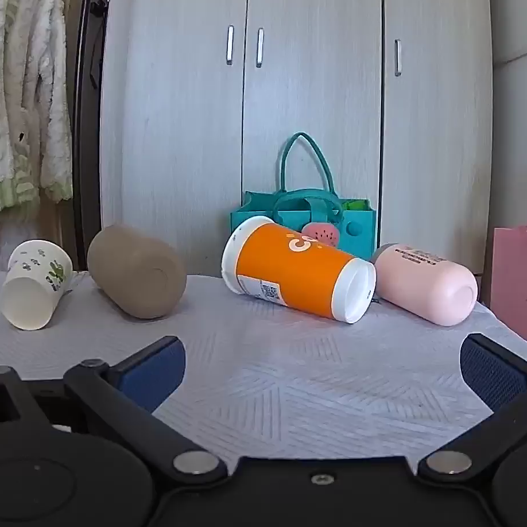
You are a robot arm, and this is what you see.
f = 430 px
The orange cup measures 67 mm across.
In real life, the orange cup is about 149 mm long.
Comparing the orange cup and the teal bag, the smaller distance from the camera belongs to the orange cup.
